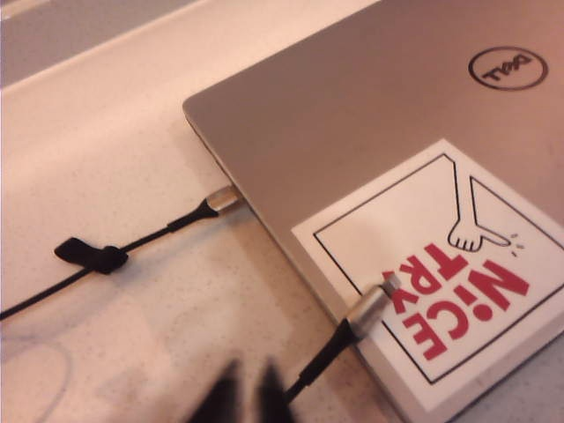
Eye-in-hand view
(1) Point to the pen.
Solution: no pen in this image
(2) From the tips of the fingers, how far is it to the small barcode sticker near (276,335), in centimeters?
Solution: small barcode sticker not found
